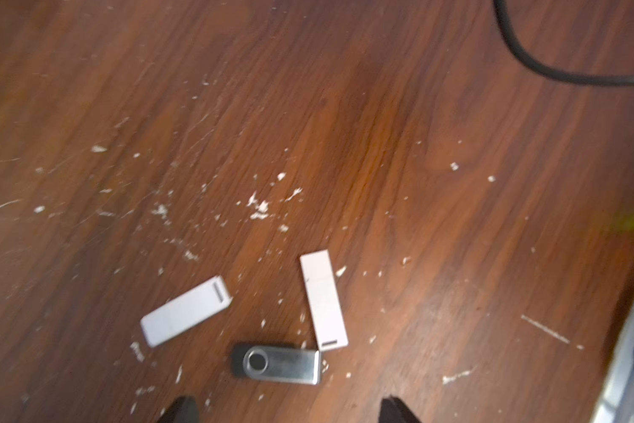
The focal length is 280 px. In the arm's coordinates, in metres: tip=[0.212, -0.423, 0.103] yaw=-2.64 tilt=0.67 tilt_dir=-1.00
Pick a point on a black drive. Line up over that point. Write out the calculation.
Black drive: pixel (279, 364)
Where the gripper would land: (297, 352)
Gap right in the picture ≈ -0.011 m
Gap up in the picture ≈ -0.007 m
Picture right, in the arm's axes = (cos(yaw), sin(yaw)) = (cos(-2.64), sin(-2.64)) = (-0.877, -0.481)
Picture up, in the arm's axes = (-sin(yaw), cos(yaw)) = (0.481, -0.877)
Move = gap right × picture right + gap up × picture up = -0.011 × (-0.877, -0.481) + (-0.007) × (0.481, -0.877) = (0.006, 0.011) m
Target = tip + move = (0.212, -0.423) + (0.006, 0.011) = (0.218, -0.412) m
Length of the move = √(0.006² + 0.011²) = 0.013 m
Lined up before moving (within 0.02 m)? 0.013 < 0.02, so yes
